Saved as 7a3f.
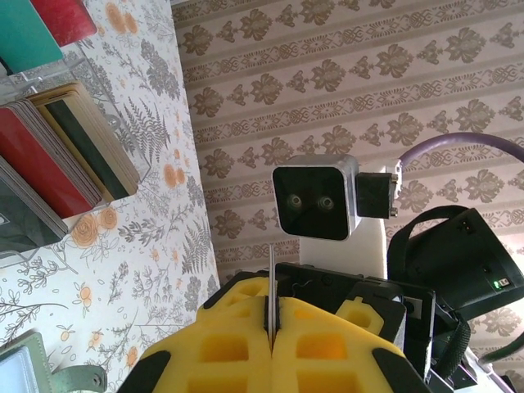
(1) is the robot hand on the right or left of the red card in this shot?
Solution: right
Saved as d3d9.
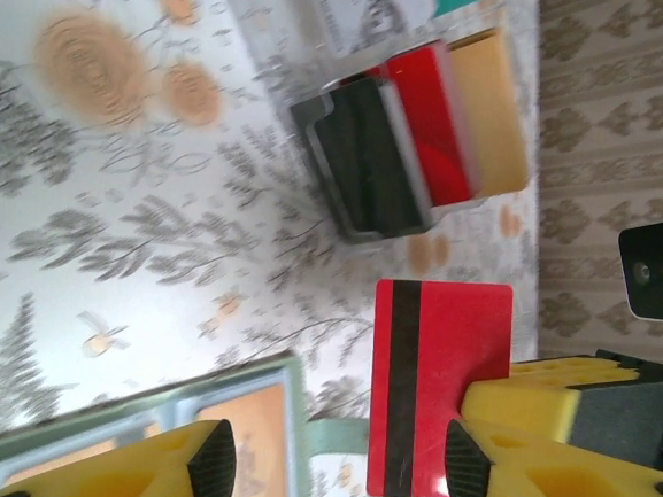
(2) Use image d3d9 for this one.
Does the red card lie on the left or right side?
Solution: right
